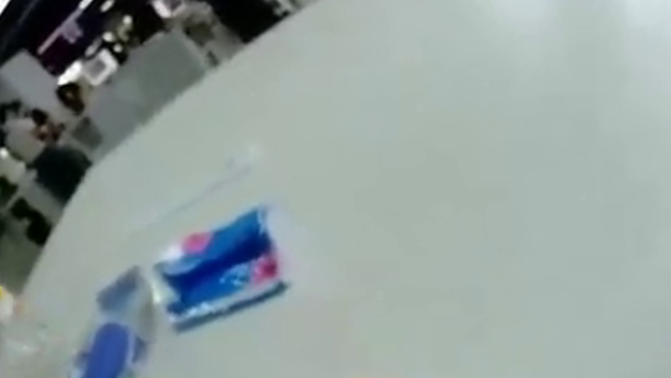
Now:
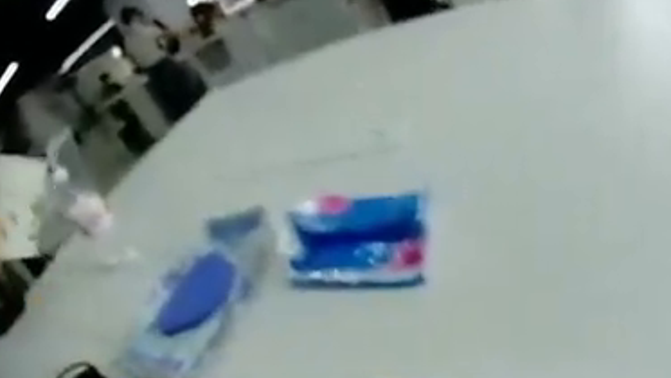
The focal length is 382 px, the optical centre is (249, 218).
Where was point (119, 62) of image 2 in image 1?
[9, 162]
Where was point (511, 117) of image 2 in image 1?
[347, 100]
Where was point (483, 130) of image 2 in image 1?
[321, 123]
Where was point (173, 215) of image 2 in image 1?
[74, 297]
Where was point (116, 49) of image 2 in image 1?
[2, 150]
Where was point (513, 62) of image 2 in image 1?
[345, 46]
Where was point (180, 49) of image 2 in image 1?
[61, 133]
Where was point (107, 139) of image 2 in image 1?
[17, 242]
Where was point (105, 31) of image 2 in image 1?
out of view
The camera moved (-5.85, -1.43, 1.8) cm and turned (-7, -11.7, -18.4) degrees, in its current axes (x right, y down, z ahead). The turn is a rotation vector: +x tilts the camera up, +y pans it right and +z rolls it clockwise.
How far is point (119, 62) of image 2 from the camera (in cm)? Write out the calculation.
In image 1: (9, 162)
Lens distortion: too large to triangulate
Estimated depth ≈ 428.3 cm
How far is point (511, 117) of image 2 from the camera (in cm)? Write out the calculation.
In image 1: (347, 100)
Lens distortion: too large to triangulate
Estimated depth ≈ 34.3 cm
